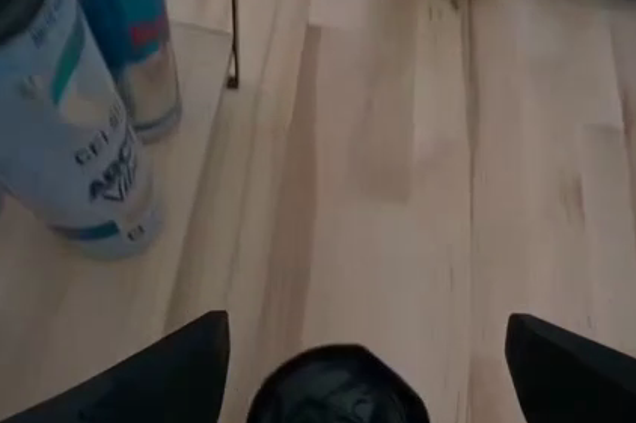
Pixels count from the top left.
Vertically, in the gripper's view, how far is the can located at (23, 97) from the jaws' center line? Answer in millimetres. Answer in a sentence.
In the gripper's frame, the can located at (23, 97)'s up/down displacement from the approach line is 51 mm up.
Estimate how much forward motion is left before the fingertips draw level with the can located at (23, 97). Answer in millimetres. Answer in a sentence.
The approach-axis offset between the TCP and the can located at (23, 97) is 43 mm.
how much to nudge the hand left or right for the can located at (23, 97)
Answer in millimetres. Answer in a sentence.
The side-to-side move that centers the gripper on the can located at (23, 97) is 96 mm to the left.
